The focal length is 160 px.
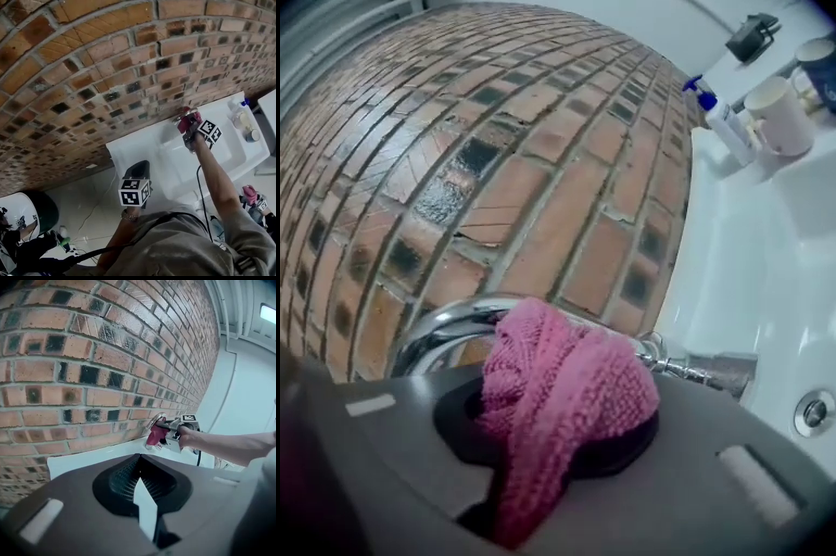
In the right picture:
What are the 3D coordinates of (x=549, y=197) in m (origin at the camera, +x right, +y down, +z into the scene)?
(-0.008, -0.089, 0.168)

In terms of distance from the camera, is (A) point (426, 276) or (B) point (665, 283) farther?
(B) point (665, 283)

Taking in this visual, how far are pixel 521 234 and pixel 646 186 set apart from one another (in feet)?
0.636

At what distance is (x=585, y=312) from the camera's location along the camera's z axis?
0.174 metres

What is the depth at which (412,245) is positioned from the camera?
131 mm

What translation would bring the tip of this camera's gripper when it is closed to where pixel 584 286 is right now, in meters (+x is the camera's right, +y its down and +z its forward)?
(0.040, -0.042, 0.067)

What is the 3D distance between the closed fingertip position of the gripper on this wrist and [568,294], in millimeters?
74

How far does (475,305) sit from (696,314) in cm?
23.4

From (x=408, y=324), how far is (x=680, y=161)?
1.598ft

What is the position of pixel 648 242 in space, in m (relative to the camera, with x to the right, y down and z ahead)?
(0.120, -0.046, 0.199)

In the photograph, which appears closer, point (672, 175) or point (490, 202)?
point (490, 202)

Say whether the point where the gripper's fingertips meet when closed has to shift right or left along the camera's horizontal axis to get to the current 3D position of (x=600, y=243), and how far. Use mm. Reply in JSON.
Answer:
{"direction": "right", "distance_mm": 59}

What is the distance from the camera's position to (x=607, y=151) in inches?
7.53

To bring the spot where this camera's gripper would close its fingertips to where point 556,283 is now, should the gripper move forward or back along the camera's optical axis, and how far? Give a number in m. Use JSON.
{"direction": "forward", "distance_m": 0.059}

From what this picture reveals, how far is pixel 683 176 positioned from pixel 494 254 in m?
0.348

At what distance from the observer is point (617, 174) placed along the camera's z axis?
0.193 metres

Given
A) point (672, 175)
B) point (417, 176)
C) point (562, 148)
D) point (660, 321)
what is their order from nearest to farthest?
point (417, 176) < point (562, 148) < point (660, 321) < point (672, 175)

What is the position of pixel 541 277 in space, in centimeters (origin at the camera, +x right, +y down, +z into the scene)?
(-1.6, -0.1, 16.3)

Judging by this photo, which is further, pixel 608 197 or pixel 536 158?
pixel 608 197

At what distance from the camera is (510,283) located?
155 mm

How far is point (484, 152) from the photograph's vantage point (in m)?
0.151

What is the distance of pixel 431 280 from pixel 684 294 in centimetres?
29.7

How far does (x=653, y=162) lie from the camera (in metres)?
0.214

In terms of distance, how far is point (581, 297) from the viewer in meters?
0.173

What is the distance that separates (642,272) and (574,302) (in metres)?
0.096

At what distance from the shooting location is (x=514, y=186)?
159mm

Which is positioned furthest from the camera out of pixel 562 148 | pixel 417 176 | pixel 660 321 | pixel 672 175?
pixel 672 175
